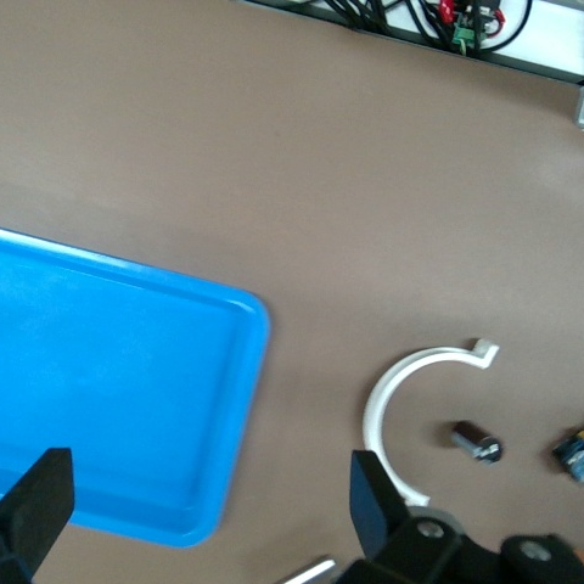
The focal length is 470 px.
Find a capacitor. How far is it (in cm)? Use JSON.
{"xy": [477, 441], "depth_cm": 46.1}
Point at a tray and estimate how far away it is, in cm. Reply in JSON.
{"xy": [79, 365], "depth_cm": 47.8}
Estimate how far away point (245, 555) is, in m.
0.50
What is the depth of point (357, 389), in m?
0.49
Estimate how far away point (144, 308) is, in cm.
47.6
